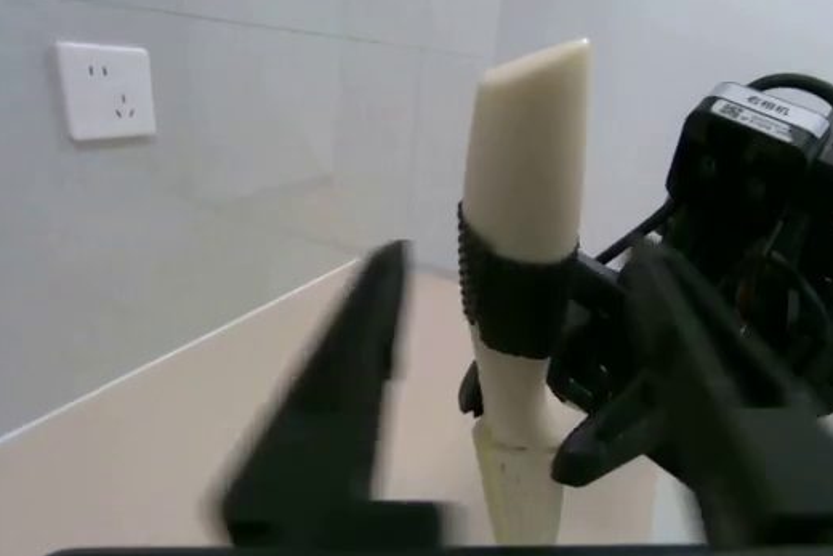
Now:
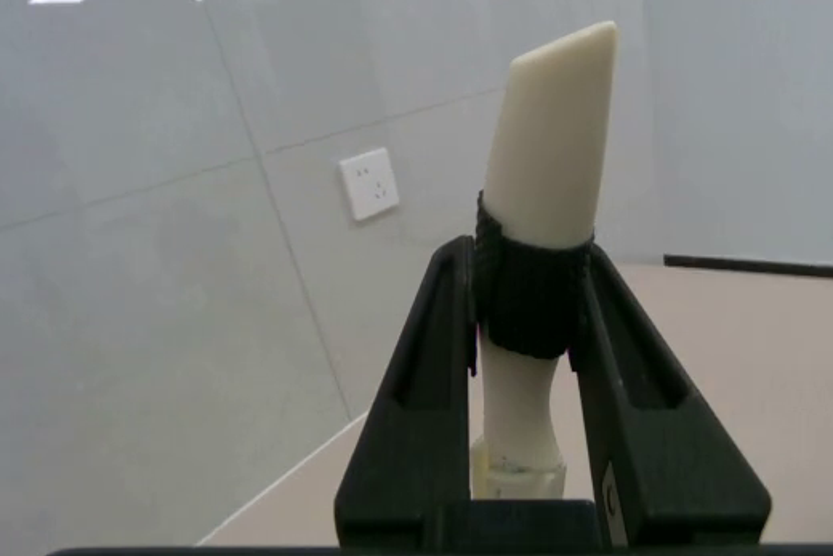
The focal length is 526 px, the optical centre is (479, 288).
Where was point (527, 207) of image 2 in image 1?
moved
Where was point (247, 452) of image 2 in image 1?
out of view
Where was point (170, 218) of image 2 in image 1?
out of view
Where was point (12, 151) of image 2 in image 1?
out of view
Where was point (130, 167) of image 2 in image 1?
out of view
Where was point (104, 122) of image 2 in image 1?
out of view
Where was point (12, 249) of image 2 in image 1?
out of view
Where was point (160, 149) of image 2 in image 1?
out of view
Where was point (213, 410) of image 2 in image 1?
out of view
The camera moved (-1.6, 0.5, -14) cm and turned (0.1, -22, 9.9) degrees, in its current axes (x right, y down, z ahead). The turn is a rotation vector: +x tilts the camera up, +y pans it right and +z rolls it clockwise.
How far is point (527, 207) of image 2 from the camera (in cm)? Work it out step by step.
Same point in image 1: it moved, so can't triangulate
Estimated depth ≈ 9.1 cm
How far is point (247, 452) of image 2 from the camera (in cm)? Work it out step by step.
Same point in image 1: out of view, so can't triangulate
Estimated depth ≈ 64.9 cm
